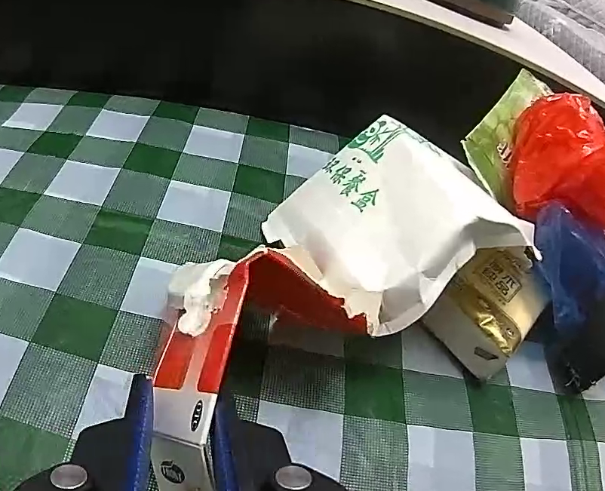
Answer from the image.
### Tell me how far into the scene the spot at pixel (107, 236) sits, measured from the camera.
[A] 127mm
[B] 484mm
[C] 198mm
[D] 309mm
[C]

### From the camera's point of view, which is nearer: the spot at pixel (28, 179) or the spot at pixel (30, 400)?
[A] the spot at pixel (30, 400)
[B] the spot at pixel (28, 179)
[A]

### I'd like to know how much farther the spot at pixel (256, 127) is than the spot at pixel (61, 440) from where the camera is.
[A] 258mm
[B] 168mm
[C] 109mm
[B]

